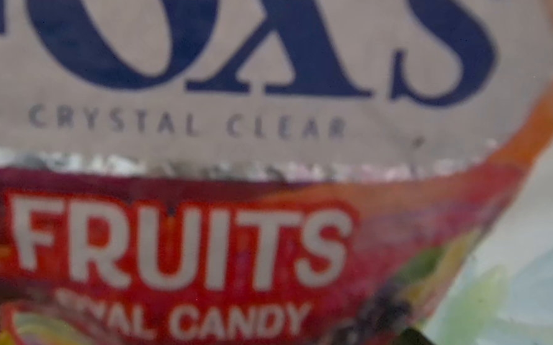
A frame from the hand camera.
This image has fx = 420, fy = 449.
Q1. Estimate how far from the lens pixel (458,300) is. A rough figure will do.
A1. 13 cm.

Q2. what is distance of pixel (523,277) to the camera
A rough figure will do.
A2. 13 cm.

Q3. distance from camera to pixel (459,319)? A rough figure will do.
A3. 13 cm.

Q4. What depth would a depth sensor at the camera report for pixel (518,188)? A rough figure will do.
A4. 12 cm.

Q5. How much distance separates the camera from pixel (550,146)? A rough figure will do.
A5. 11 cm.

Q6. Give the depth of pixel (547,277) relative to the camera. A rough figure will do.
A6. 13 cm.

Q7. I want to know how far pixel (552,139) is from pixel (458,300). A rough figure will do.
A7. 5 cm.

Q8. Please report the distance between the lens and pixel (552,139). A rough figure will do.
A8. 11 cm.

